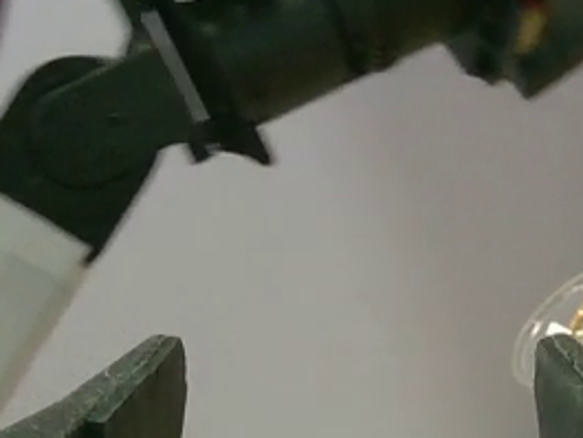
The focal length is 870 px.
Which lies at a shorter distance from the camera: the point at (320, 276) or the point at (119, 166)?
Answer: The point at (119, 166).
Tell me how far into the scene the point at (342, 289) sits, measured from the camera. Measure in cm.
Answer: 78.1 cm.
Now find how far the point at (320, 276) is from the point at (210, 348). Measure in cm.
Answer: 11.7 cm.
Tell me how far into the scene the point at (555, 190) sits, measured from the camera. Measure in cm.
Answer: 85.5 cm.
Taking 40 cm as the threshold, is the point at (284, 425) beyond it from the camera?
Answer: Yes.
How far is the point at (168, 397) from the point at (119, 166)? Measure in cm.
Answer: 19.1 cm.
How far from the camera would you say the point at (210, 348) is? Measure in cm.
Answer: 74.2 cm.
